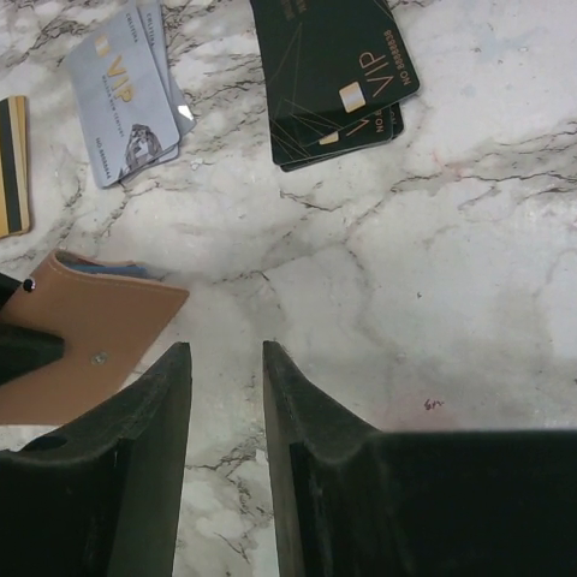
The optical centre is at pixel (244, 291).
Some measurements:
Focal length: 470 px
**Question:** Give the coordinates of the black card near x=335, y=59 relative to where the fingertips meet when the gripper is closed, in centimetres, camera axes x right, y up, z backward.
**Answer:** (4.5, 12.0, -5.3)

